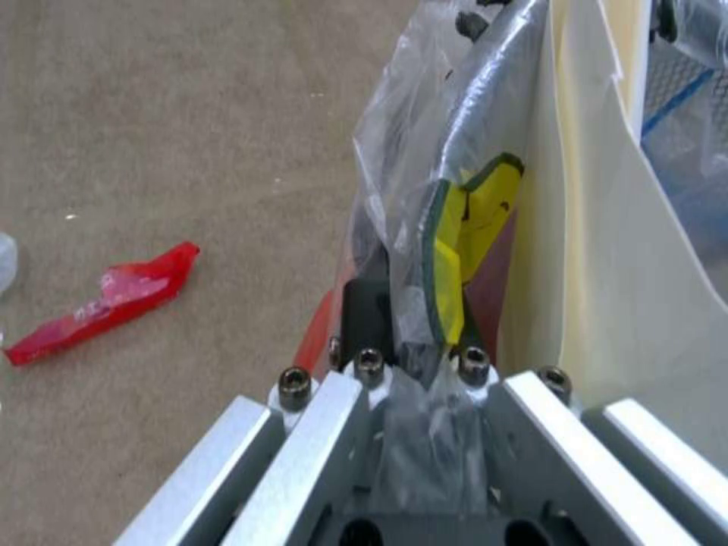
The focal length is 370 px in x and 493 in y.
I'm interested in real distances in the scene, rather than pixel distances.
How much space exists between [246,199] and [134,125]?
237 millimetres

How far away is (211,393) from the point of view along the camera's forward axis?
1.593ft

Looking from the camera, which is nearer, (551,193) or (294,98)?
(551,193)

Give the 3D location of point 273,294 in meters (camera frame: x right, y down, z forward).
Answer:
(-0.140, 0.025, 0.572)

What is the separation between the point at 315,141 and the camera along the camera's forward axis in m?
0.749

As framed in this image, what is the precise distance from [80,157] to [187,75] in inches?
9.55

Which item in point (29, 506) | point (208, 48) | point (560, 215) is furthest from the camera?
point (208, 48)

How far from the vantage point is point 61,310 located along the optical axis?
492 millimetres

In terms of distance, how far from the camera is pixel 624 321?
0.359 feet

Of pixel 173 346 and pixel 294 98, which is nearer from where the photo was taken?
pixel 173 346

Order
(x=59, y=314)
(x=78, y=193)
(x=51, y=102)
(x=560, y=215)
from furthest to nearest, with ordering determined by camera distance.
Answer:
(x=51, y=102), (x=78, y=193), (x=59, y=314), (x=560, y=215)

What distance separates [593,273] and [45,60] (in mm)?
933

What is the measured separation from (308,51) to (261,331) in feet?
1.901

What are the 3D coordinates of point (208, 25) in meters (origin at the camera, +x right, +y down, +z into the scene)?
(-0.359, -0.427, 0.850)

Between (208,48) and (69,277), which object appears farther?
(208,48)

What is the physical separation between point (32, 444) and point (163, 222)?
0.272 m

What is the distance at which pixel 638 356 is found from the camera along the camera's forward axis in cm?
10.8

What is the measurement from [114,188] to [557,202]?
67.5 centimetres

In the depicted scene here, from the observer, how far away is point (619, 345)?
110mm

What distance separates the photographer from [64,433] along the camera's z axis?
430 millimetres

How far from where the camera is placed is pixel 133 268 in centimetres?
50.4

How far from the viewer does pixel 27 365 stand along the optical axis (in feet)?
1.491

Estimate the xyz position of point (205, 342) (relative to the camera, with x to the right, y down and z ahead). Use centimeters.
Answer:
(-22.1, 7.3, 51.6)
